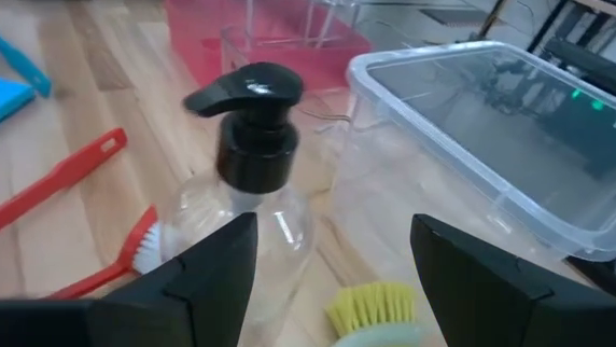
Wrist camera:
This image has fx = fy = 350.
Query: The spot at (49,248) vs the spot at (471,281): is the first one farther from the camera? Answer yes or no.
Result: Yes
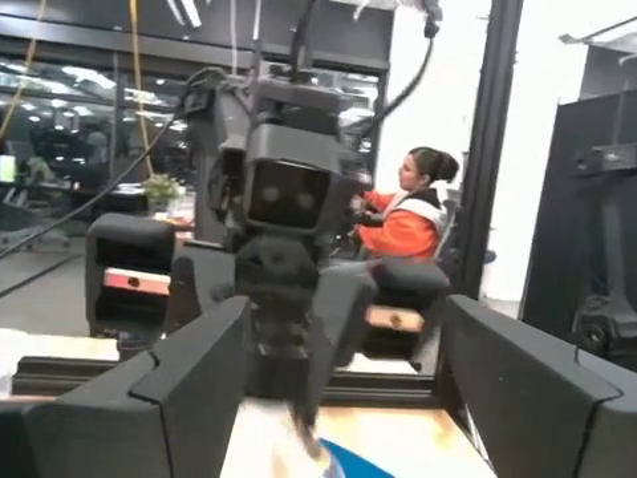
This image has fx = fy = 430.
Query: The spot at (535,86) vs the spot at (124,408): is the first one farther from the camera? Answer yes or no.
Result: Yes
